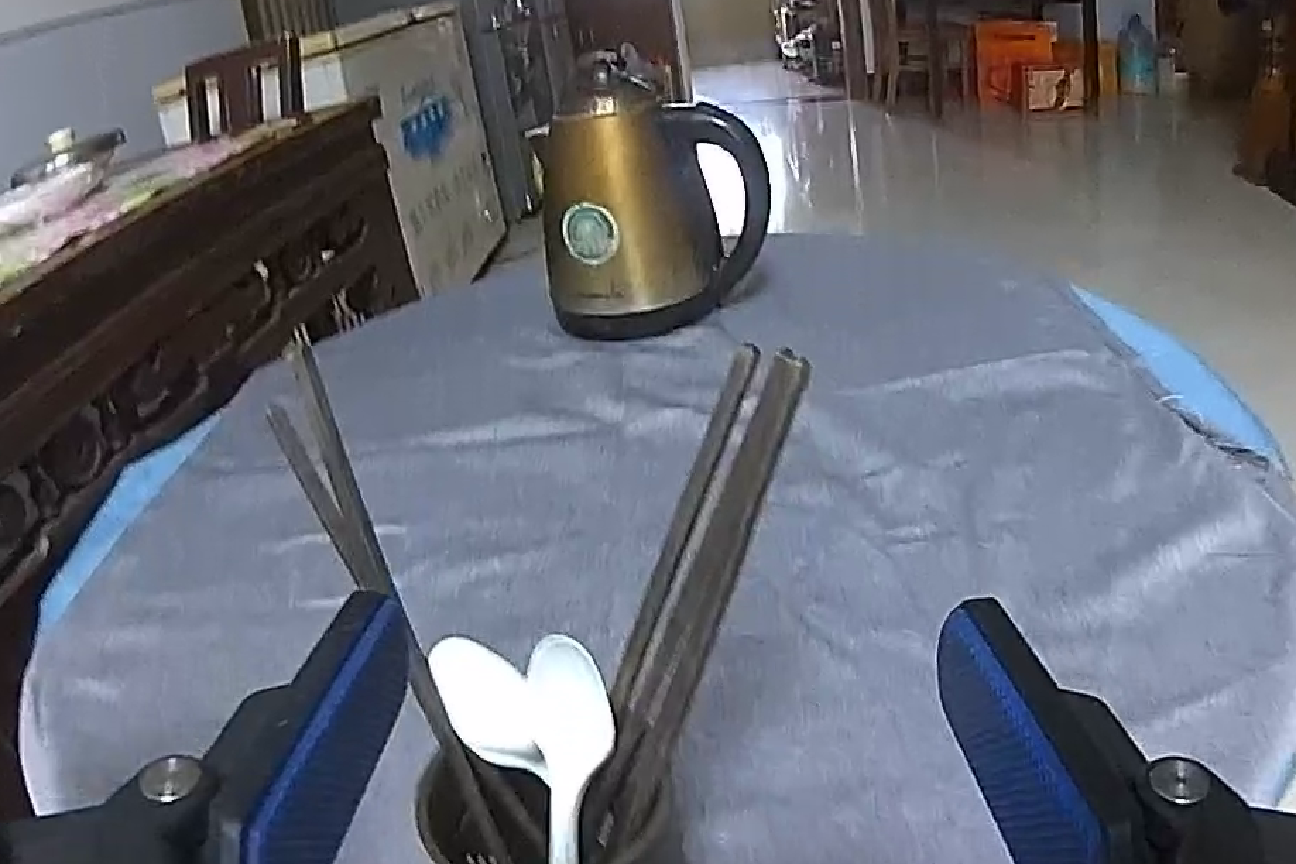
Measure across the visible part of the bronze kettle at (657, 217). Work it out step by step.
Actual size ≈ 20.7 cm
Opposite edges: (643, 87), (670, 331)
Size in the image = sqrt((670 - 643)^2 + (331 - 87)^2) = 245 px
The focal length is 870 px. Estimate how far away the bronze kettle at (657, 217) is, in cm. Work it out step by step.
Depth = focal length * actual size / size in the image = 870 * 20.7 / 245 = 73.5 cm
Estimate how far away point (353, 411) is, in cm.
68.8
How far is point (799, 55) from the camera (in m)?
4.614
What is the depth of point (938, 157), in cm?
321.7
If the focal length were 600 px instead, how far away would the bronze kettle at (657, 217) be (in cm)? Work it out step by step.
Depth = focal length * actual size / size in the image = 600 * 20.7 / 245 = 50.7 cm
